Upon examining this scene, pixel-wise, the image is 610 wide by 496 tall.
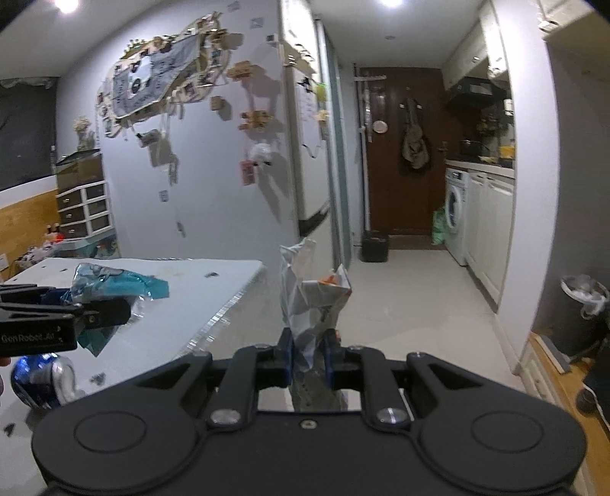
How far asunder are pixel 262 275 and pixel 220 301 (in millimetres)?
143

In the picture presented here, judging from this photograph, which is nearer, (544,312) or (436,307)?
(544,312)

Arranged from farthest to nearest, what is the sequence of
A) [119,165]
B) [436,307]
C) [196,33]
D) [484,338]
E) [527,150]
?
[436,307], [484,338], [119,165], [527,150], [196,33]

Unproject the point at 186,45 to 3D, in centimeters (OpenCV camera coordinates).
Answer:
(-56.7, -98.6, 89.4)

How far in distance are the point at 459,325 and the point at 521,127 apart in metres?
1.152

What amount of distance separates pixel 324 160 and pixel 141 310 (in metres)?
1.226

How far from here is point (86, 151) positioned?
3.621ft

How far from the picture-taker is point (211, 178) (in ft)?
3.702

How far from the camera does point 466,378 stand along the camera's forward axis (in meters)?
0.070

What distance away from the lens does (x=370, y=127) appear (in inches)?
102.57

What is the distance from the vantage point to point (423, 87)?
243.2 centimetres

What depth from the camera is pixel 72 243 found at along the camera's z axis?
1.124m

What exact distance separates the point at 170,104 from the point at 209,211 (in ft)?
1.827

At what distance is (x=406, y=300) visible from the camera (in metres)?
1.832

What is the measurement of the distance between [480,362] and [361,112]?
2.437 metres

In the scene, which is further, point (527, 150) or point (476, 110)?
point (476, 110)

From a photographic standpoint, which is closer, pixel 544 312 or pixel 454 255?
pixel 544 312

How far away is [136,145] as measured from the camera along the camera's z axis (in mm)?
1147

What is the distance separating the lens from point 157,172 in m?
1.177

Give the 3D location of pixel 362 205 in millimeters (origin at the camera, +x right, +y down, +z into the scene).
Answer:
(525, -621, 2882)

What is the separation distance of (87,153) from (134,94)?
0.437 meters

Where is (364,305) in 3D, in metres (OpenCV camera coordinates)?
(0.344, 0.269, 1.834)

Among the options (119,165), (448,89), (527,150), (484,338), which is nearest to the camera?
(527,150)
